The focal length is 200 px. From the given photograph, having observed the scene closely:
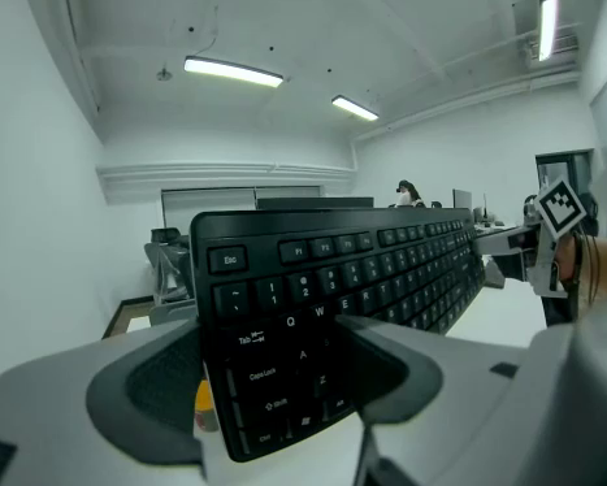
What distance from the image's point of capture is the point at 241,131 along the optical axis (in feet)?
9.860

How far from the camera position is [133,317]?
2.057 meters

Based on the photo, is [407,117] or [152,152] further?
[407,117]

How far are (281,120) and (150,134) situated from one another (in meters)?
2.463

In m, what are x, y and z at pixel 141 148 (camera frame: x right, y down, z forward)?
(-2.321, -1.371, 2.051)

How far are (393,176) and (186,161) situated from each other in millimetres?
4059

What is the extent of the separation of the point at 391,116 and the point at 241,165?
3.442 m

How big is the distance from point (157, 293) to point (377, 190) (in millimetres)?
4597

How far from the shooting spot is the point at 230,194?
3.458m

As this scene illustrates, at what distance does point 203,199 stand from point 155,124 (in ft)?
4.977

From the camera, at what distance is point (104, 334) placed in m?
1.431

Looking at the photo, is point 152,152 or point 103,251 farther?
point 152,152

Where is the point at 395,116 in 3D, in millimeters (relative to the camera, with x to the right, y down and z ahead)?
(2086, -2642, 3668)

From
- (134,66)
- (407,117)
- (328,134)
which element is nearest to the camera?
(134,66)

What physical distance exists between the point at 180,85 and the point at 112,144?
4.427ft

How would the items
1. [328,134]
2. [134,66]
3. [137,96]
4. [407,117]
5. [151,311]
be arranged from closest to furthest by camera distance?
1. [151,311]
2. [134,66]
3. [137,96]
4. [407,117]
5. [328,134]

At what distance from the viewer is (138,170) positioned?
6.500 ft

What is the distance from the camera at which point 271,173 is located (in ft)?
11.613

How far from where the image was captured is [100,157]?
1.655 metres

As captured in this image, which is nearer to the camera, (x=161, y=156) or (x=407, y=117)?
(x=161, y=156)

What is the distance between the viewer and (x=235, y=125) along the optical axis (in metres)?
2.935

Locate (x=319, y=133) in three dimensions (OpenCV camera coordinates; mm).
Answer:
(420, -2450, 4073)

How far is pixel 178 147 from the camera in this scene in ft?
7.864
